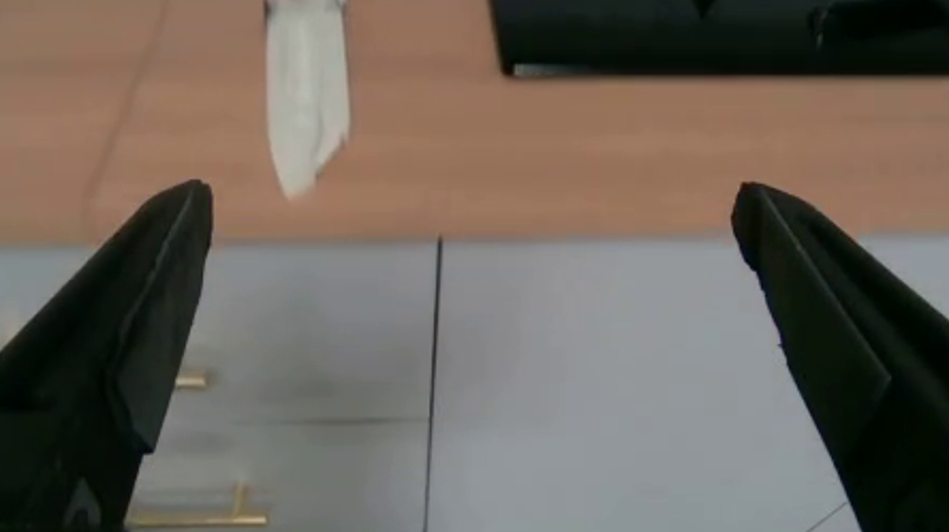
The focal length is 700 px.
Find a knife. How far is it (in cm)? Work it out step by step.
Pixel: (304, 16)
Opposite edges: (268, 45), (345, 48)
Span in pixels = sqrt((345 - 268)^2 + (48 - 45)^2) = 77 px
True span ≈ 4.1 cm
Depth = focal length * true span / span in pixels = 700 * 4.1 / 77 = 37.3 cm
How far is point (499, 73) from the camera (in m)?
0.39
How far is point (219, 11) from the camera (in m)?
0.41
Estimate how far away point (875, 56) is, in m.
0.40
